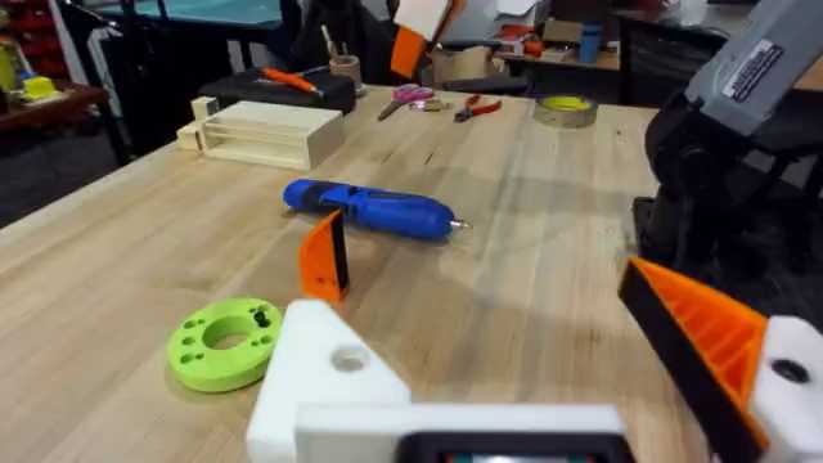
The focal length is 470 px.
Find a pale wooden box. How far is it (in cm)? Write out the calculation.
Location: (278, 135)
Edge pixels: (203, 128), (342, 142)
Apparent span = sqrt((342 - 203)^2 + (142 - 128)^2) = 140 px
Actual span: about 21.0 cm
Depth = focal length * actual span / apparent span = 470 * 21.0 / 140 = 70.5 cm
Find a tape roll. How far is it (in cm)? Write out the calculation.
Location: (567, 111)
Edge pixels: (534, 111), (596, 111)
Apparent span = 596 - 534 = 62 px
Actual span: about 10.1 cm
Depth = focal length * actual span / apparent span = 470 * 10.1 / 62 = 76.6 cm
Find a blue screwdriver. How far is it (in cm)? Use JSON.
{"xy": [404, 214], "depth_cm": 49.0}
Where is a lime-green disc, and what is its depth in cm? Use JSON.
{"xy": [212, 368], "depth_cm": 33.9}
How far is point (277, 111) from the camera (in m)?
0.723
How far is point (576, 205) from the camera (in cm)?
57.3
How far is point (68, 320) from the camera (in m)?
0.411
